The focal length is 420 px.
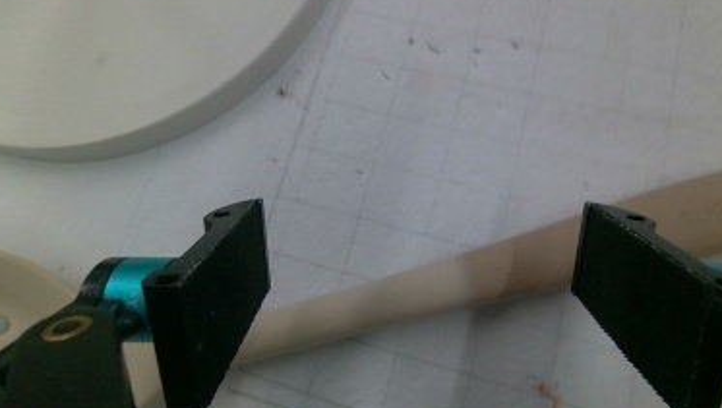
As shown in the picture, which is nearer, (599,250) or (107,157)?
(599,250)

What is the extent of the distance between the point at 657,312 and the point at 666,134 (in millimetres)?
102

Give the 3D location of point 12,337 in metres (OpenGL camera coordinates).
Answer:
(-0.111, -0.043, -0.139)

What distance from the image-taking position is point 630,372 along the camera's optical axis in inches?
4.84

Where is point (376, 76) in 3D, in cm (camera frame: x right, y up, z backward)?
(0.6, 4.8, -15.8)

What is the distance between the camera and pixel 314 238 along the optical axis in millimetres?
146

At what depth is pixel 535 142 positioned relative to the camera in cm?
14.4

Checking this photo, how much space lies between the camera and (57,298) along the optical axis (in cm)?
13.8

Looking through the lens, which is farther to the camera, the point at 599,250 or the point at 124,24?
the point at 124,24

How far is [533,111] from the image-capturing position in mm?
147

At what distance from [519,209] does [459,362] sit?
54 mm

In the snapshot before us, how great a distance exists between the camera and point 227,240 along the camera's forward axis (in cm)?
7.9

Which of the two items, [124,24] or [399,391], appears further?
[124,24]

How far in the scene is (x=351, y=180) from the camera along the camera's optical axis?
149 mm

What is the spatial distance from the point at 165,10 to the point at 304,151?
78mm

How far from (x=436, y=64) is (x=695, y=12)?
98mm

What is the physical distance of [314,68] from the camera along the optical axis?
16.2 cm

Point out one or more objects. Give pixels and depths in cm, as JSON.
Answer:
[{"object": "slotted spoon", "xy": [473, 275], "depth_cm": 12.3}]
